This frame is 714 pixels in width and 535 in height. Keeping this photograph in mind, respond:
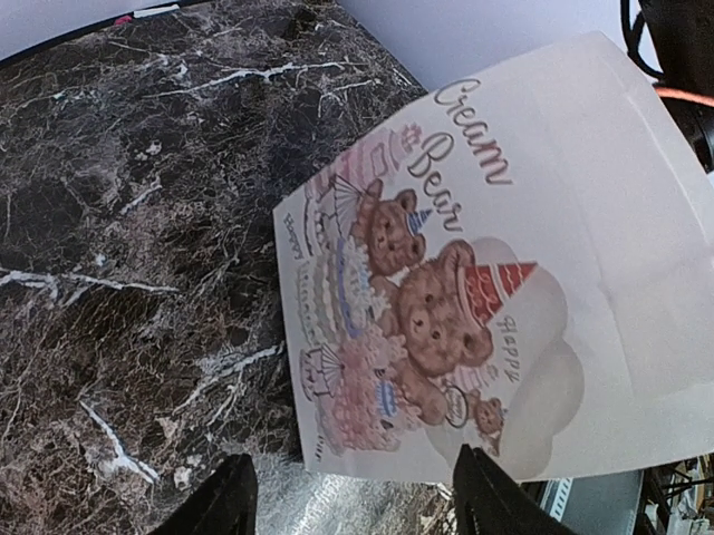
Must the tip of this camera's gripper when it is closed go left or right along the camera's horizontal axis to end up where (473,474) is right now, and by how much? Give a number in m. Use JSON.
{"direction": "right", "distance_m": 0.026}

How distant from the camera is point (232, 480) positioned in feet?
0.243

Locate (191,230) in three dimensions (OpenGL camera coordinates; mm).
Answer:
(-122, 30, -282)

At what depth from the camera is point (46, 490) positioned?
159 millimetres

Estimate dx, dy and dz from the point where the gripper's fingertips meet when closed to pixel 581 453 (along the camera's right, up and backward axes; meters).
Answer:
(0.083, -0.013, -0.018)

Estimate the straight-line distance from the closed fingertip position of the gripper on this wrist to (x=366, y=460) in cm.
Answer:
12.5

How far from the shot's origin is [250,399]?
0.858 ft

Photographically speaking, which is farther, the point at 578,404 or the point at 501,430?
the point at 501,430

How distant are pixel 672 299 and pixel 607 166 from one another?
5.5 cm

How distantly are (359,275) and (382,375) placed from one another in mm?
59

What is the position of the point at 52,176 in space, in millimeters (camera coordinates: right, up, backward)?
(-226, 71, -228)

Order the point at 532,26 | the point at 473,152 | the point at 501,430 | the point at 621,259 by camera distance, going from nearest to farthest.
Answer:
1. the point at 621,259
2. the point at 501,430
3. the point at 473,152
4. the point at 532,26

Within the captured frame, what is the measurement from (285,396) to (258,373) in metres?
0.027

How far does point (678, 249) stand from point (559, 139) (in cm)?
6.5

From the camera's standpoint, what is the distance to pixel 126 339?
0.747 ft

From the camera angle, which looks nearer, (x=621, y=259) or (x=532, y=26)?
(x=621, y=259)

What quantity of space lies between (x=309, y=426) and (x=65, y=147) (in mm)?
288

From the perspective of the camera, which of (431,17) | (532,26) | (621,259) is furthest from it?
(431,17)

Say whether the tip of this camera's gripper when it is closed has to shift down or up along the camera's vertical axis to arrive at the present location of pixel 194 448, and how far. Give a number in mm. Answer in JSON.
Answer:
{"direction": "down", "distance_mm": 68}

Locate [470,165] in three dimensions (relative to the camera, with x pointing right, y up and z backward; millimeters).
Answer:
(57, 48, -167)

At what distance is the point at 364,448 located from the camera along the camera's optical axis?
0.674 ft

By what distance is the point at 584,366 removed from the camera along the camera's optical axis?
117 mm

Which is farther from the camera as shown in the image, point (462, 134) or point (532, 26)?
point (532, 26)

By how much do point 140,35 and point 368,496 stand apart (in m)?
0.498

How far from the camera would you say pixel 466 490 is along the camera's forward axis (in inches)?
2.73

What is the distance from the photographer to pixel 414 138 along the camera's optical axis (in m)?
0.196

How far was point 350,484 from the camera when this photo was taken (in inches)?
10.92
